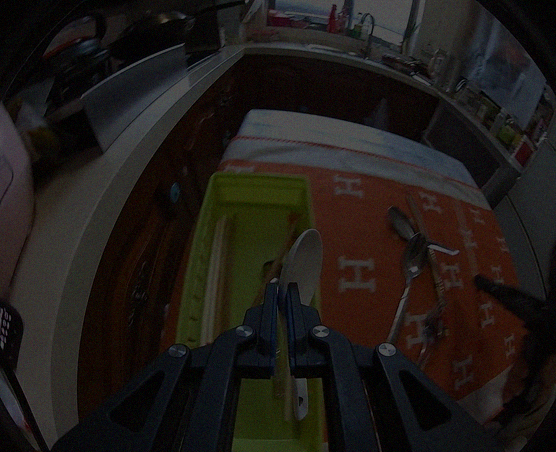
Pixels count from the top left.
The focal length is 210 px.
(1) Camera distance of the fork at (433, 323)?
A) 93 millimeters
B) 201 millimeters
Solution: B
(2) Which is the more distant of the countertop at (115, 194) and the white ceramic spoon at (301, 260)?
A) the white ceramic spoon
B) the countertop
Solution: B
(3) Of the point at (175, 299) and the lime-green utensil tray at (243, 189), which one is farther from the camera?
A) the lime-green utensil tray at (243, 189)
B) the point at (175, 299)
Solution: A
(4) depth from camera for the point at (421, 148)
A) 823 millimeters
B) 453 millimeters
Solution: B
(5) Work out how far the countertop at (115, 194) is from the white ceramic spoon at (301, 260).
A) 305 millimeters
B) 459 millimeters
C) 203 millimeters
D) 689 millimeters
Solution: C
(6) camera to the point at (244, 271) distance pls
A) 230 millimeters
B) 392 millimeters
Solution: A
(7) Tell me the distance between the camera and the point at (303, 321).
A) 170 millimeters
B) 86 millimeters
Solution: B
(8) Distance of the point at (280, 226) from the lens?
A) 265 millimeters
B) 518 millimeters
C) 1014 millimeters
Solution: A
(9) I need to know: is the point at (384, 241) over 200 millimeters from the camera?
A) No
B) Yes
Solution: B
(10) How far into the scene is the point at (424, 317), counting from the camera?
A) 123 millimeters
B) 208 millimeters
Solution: B
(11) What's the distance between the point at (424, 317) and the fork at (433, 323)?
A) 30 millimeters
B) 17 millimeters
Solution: B
